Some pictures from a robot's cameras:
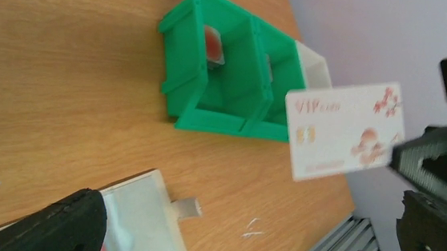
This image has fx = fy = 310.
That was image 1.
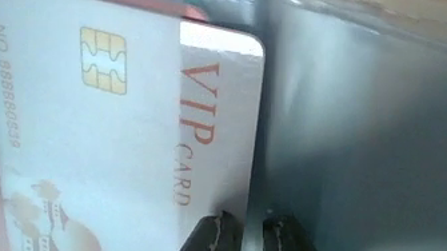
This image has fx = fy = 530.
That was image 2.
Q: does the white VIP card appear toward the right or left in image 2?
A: left
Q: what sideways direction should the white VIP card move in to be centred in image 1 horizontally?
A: left
